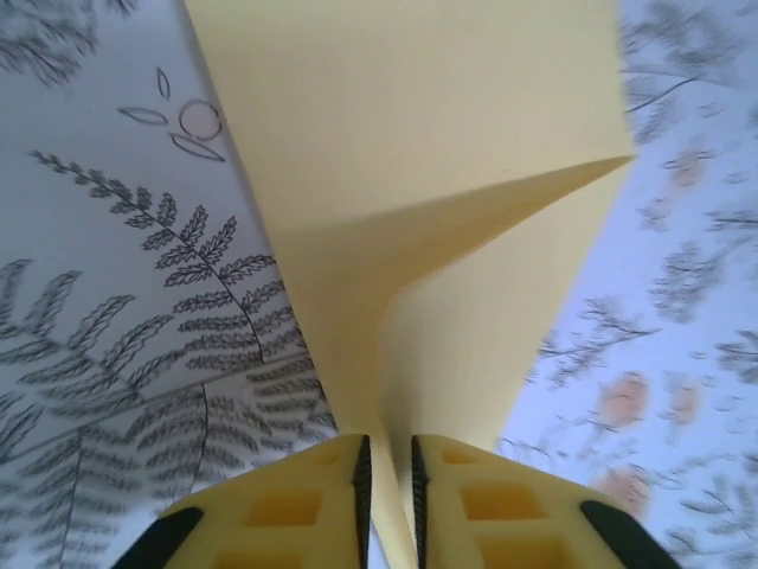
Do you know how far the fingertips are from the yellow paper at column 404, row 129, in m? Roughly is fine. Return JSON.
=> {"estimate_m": 0.07}
